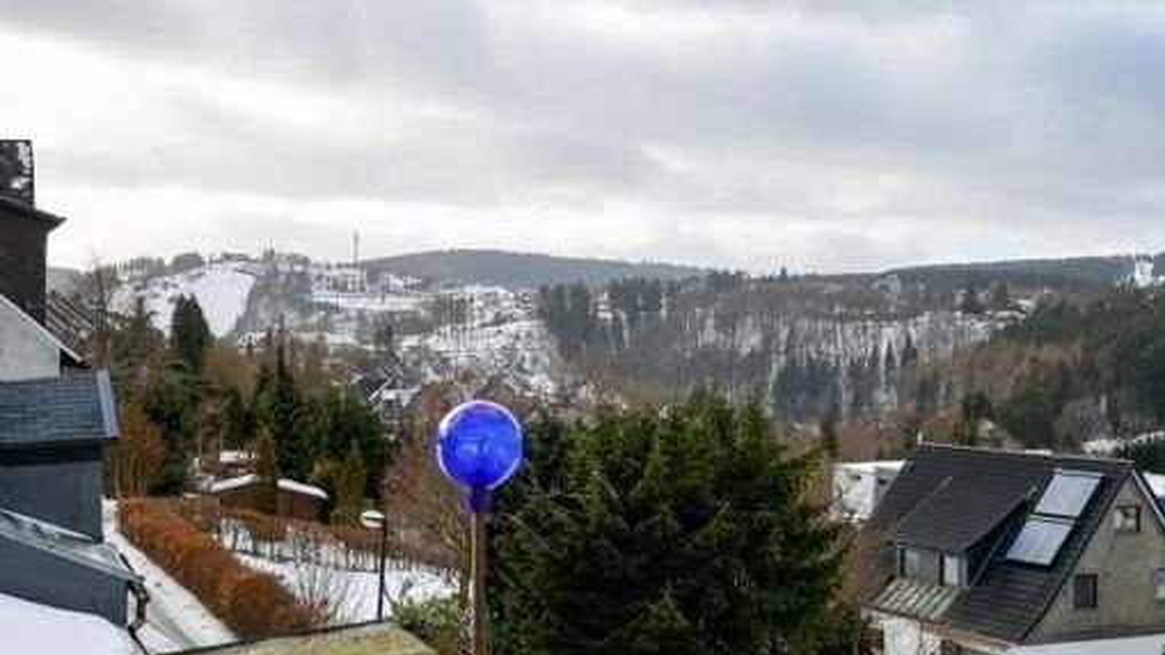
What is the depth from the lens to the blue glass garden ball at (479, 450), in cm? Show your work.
Edges: (481, 399), (481, 490)
Actual span across the view ~ 24.4 cm
Span in the image = 490 - 399 = 91 px
Focal length ~ 1400 px
Distance = focal length * actual span / span in the image = 1400 * 24.4 / 91 = 375.4 cm
